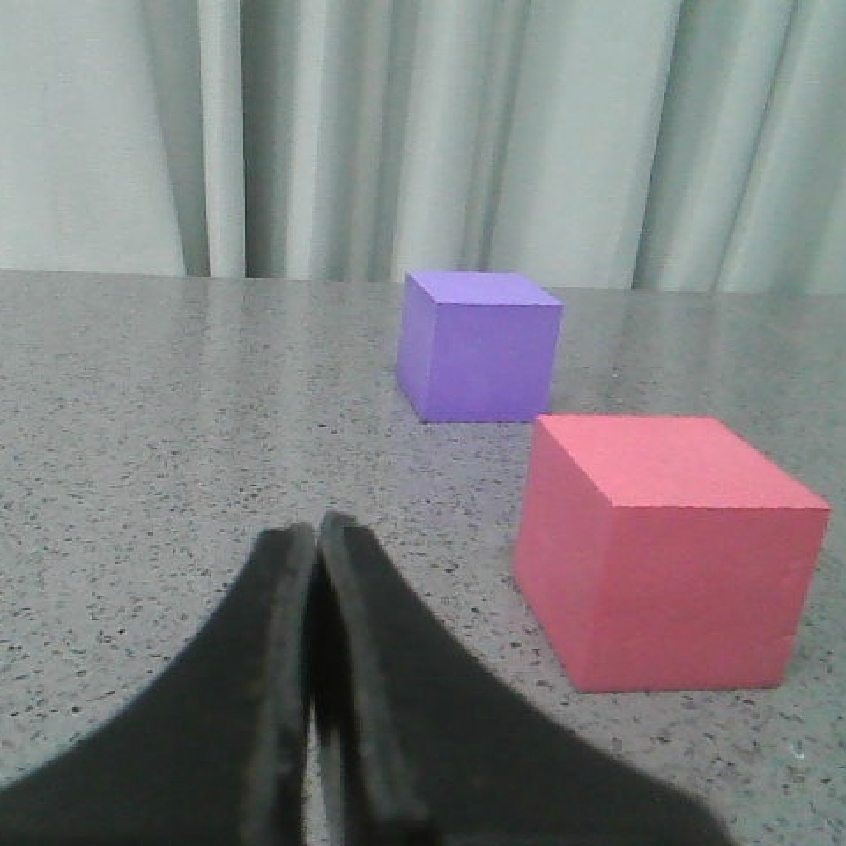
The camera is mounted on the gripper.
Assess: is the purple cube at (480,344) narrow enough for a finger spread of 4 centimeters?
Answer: no
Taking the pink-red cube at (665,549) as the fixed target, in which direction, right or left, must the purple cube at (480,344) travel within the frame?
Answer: right
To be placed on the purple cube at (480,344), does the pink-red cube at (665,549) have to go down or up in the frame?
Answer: up
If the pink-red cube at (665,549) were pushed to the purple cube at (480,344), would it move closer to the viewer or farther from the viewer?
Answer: farther
